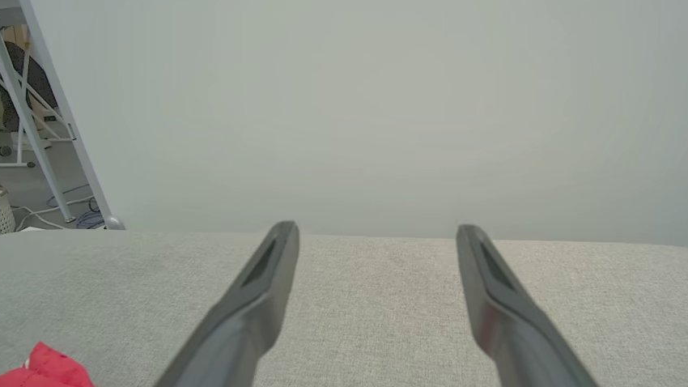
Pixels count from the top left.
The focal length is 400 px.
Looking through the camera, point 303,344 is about 33 cm away.
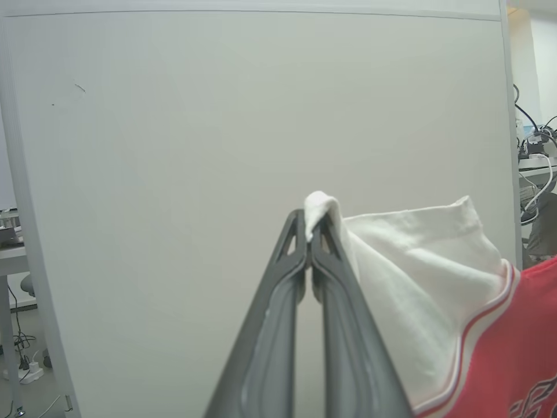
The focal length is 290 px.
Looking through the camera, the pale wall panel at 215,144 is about 53 cm away.
